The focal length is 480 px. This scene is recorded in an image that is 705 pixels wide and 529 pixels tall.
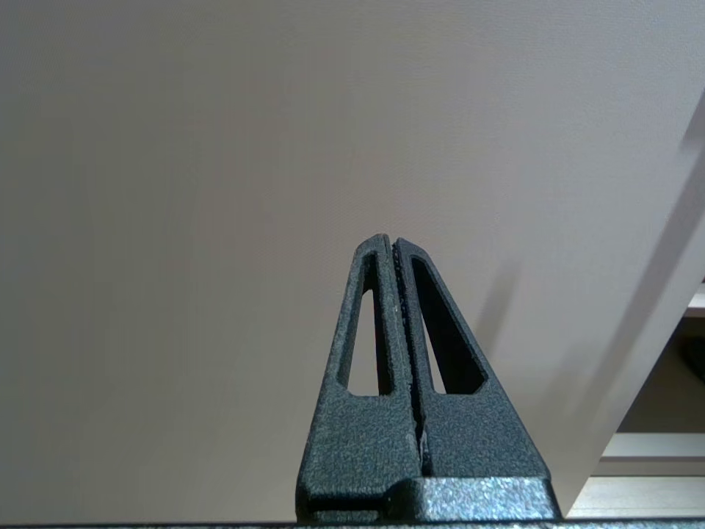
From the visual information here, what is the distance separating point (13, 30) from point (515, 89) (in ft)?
1.27

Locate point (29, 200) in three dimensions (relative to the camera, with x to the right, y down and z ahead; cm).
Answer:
(-29.0, -5.7, 42.2)

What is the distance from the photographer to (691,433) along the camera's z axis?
0.92m

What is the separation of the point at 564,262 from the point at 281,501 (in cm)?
52.6

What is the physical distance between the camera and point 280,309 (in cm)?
50.6

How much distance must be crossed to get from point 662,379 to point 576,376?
0.58 metres

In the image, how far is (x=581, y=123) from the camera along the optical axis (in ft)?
1.36

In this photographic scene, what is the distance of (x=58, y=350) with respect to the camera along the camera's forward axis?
1.701 ft

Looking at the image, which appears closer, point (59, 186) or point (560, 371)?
point (59, 186)

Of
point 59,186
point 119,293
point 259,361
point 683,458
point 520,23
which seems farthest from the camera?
point 683,458

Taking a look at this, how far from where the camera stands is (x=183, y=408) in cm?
58.0

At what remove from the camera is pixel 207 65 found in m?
0.37

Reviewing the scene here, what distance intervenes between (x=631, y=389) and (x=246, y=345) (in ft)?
1.60

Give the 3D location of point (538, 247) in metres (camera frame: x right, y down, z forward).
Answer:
(0.188, -0.017, 0.484)

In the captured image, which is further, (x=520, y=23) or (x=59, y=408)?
(x=59, y=408)

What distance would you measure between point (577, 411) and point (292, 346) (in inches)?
15.46

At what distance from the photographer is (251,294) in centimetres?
49.3

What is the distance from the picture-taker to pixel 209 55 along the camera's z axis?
368 millimetres

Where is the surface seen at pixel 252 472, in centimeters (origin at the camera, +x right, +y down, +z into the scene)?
(-14.0, 29.2, 66.3)

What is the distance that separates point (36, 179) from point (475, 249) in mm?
409

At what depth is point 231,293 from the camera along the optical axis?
19.35 inches

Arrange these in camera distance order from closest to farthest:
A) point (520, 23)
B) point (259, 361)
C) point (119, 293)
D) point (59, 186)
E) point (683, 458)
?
point (520, 23) → point (59, 186) → point (119, 293) → point (259, 361) → point (683, 458)

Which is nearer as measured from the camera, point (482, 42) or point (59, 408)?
point (482, 42)
